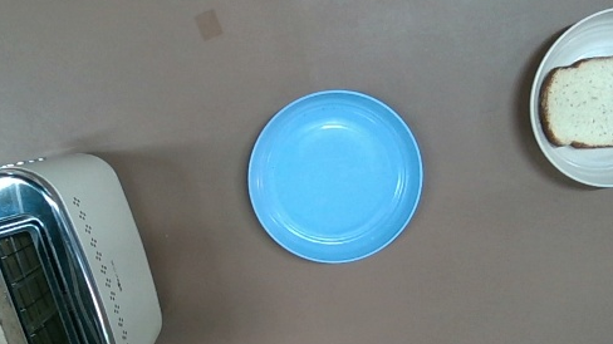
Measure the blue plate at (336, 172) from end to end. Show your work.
True size ≈ 19.8 cm
Endpoints: (249, 176), (422, 176)
Apparent size = 422 - 249 = 173 px
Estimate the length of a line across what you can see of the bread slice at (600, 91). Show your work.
True size ≈ 9.9 cm
Endpoints: (598, 58), (605, 146)
Apparent size = √((605 - 598)² + (146 - 58)²) = 88 px
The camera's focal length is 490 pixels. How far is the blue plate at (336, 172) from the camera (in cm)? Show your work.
Distance = focal length × true size / apparent size = 490 × 19.8 / 173 = 56.1 cm
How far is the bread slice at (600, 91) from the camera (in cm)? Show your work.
Distance = focal length × true size / apparent size = 490 × 9.9 / 88 = 55.1 cm
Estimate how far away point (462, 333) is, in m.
0.609
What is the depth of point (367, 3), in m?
0.545
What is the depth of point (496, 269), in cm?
59.5
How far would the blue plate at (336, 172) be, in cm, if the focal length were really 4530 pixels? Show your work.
Distance = focal length × true size / apparent size = 4530 × 19.8 / 173 = 518.5 cm
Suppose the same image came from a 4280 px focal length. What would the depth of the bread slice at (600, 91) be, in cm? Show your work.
Distance = focal length × true size / apparent size = 4280 × 9.9 / 88 = 481.5 cm
